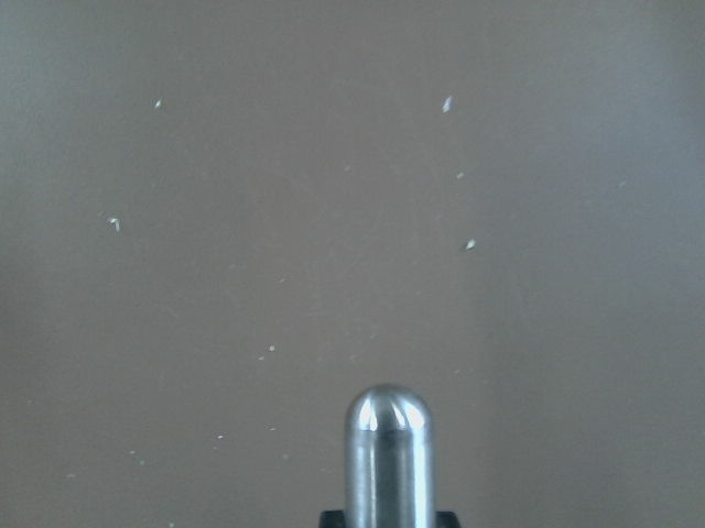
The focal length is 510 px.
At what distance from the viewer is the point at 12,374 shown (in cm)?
25.2

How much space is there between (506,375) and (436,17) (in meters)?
0.185

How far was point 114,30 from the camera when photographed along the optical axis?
0.266 meters

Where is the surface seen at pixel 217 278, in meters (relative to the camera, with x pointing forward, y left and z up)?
(0.255, 0.067, -0.006)

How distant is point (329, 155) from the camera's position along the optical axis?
0.852 ft

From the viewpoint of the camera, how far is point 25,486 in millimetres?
247

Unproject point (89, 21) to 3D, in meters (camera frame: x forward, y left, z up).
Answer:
(0.266, 0.137, 0.128)

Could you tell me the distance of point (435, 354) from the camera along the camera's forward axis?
25.1cm

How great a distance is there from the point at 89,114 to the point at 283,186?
0.107 m

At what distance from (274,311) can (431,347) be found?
0.259 ft

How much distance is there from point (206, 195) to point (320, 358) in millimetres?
100

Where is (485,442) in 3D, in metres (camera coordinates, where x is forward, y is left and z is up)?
(0.247, -0.064, -0.085)

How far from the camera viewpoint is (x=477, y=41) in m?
0.263

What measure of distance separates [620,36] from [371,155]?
0.466ft

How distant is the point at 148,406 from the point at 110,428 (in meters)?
0.021

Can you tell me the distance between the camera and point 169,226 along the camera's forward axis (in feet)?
0.845

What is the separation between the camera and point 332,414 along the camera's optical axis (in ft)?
0.817

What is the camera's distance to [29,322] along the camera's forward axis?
0.834 feet
